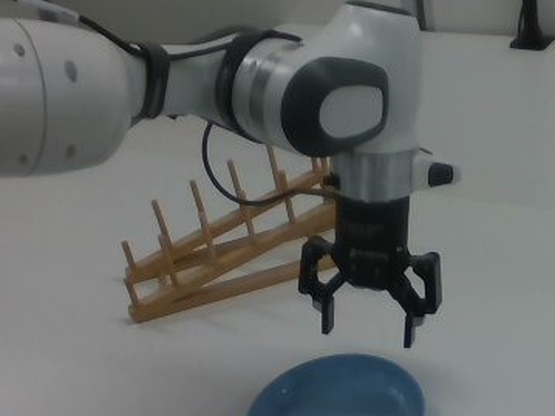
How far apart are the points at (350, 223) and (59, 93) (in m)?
0.351
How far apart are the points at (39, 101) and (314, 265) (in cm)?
40.6
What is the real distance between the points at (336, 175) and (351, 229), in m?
0.056
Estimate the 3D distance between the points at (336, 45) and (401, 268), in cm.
24.4
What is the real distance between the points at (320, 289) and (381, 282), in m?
0.074
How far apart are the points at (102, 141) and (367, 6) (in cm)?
28.8
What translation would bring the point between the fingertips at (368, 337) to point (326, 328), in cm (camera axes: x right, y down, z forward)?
-4.4, -1.0, -0.1
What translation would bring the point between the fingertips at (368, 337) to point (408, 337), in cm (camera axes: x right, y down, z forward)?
4.2, -0.3, -2.6
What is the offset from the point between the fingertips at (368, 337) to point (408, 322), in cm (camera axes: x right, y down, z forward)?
4.2, -1.9, -3.2
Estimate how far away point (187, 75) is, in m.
0.835
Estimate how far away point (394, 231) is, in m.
0.921
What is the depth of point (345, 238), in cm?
92.6
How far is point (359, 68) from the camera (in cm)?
81.5
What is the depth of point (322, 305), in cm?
98.6
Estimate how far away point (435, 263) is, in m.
0.947
